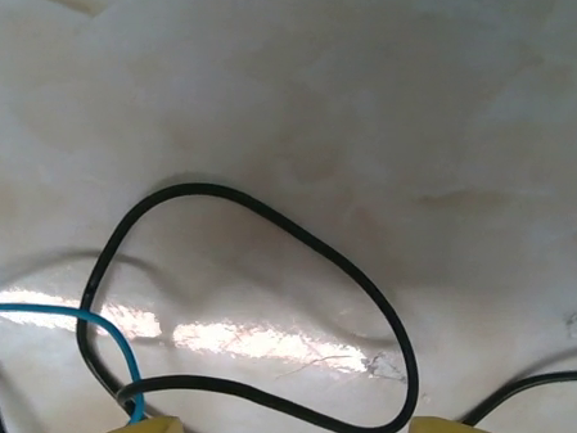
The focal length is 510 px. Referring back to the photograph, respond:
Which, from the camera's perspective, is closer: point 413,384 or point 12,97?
point 12,97

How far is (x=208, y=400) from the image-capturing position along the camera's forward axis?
0.13 metres

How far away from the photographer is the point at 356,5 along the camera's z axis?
0.11 m

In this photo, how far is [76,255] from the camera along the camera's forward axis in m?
0.12

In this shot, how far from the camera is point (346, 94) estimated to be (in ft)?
0.36

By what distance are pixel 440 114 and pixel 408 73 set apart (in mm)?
12

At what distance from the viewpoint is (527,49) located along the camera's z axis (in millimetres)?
109

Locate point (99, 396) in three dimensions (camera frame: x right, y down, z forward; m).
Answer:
(-0.048, 0.046, 0.127)

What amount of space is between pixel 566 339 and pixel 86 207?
122mm

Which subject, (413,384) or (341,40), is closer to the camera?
(341,40)

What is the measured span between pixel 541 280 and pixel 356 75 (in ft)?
0.22

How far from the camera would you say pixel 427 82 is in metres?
0.11

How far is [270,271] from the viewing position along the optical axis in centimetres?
12.0

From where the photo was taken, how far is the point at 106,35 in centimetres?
10.6

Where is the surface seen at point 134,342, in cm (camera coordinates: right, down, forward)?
(-3.8, 3.1, 12.3)

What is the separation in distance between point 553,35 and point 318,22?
0.165 feet

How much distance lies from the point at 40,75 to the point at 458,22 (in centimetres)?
8.8

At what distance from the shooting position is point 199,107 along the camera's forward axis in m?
0.11

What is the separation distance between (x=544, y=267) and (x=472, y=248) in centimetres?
1.9

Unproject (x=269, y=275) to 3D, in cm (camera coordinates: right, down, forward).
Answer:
(-0.5, 1.4, 12.0)
